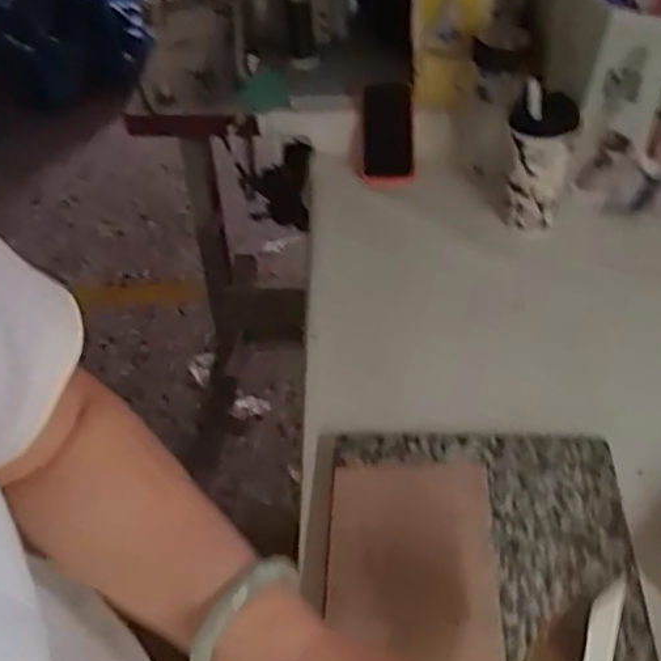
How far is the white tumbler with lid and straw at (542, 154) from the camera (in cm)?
100.1
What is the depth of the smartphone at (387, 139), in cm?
114.1
